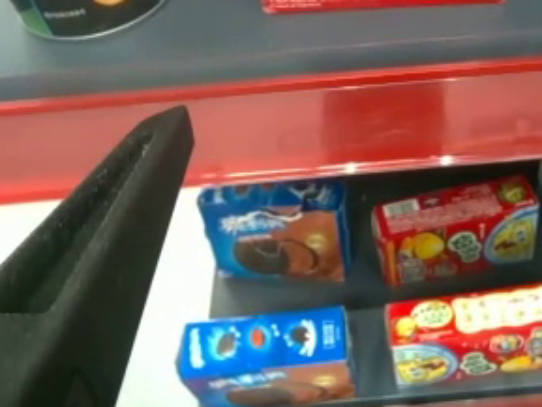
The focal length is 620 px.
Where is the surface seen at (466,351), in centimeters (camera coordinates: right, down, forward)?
(15.5, 11.9, 47.6)

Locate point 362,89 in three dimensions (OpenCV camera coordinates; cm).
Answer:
(3.4, -4.2, 22.1)

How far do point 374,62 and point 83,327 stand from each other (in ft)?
0.54

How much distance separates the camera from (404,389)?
51.6 centimetres

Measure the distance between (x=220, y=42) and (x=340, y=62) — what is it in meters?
0.05

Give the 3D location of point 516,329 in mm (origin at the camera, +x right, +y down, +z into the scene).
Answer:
(191, 99, 458)

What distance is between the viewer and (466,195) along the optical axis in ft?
1.76

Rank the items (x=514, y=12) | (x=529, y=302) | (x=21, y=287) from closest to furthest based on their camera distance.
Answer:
(x=21, y=287) → (x=514, y=12) → (x=529, y=302)

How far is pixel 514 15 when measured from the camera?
0.22m

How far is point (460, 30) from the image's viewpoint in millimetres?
218

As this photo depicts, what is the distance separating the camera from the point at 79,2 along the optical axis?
244mm

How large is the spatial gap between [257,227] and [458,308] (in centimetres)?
20.3

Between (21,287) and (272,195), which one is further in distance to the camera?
(272,195)

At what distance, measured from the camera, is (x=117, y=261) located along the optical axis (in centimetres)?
9.9

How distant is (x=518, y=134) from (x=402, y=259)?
35.4 centimetres

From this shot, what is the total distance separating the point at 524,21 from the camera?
21.6 cm

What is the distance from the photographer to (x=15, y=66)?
9.84 inches

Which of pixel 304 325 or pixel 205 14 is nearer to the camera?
pixel 205 14

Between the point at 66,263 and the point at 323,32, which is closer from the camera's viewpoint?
the point at 66,263

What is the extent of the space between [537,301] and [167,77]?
1.169 ft

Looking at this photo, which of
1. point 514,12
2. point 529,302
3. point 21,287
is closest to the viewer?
point 21,287

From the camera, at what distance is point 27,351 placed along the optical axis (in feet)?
0.27

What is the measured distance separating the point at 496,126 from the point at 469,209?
32.5cm
